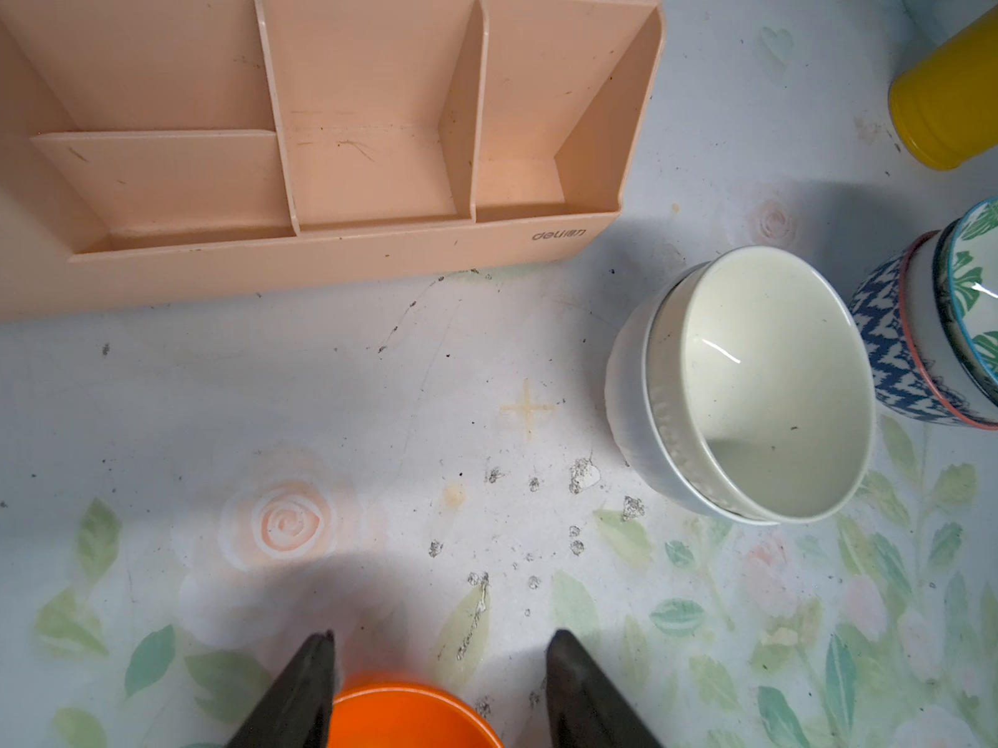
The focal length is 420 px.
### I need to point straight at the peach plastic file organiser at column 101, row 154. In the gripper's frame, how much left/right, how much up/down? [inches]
You'd move 4.7 inches to the left and 3.6 inches up.

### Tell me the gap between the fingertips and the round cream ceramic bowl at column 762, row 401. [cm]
21.7 centimeters away.

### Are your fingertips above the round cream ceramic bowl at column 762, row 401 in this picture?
No.

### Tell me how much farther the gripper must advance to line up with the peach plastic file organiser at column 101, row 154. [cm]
Still 10.3 centimeters.

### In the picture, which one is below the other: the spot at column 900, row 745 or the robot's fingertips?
The spot at column 900, row 745 appears below the robot's fingertips in the picture.

